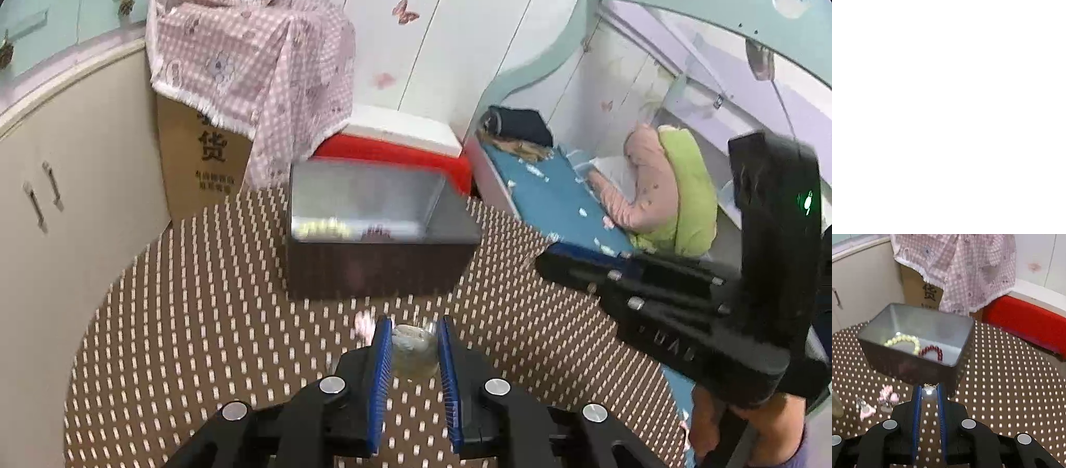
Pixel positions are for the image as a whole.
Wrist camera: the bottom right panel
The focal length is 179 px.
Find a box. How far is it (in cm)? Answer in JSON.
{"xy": [879, 325], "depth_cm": 27.4}
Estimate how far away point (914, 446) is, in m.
0.070
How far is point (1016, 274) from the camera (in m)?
1.253
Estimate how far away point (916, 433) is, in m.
0.078
